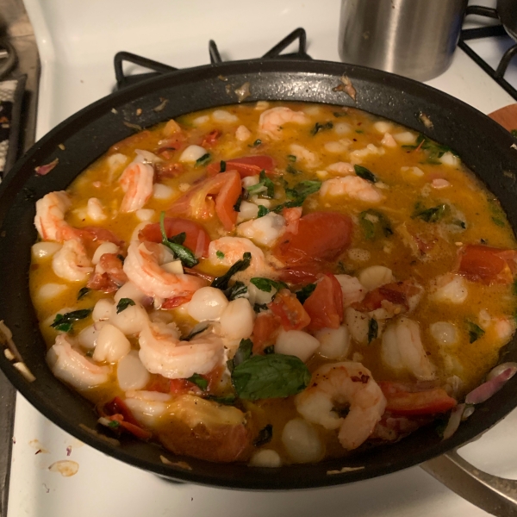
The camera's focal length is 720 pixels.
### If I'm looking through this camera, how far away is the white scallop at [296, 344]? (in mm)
389 millimetres

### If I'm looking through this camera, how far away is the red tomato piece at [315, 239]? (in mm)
439 millimetres

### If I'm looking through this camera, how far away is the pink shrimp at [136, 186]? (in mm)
467 millimetres

